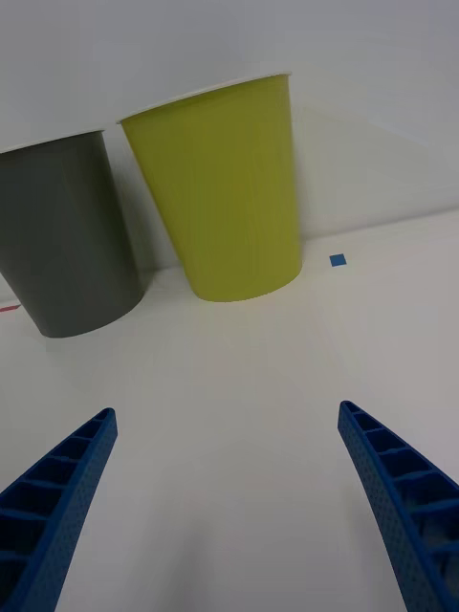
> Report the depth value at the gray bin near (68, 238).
44.0 centimetres
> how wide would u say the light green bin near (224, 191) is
16.7 centimetres
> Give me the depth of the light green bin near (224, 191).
40.5 centimetres
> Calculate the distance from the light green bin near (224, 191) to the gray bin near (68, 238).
19.2 centimetres
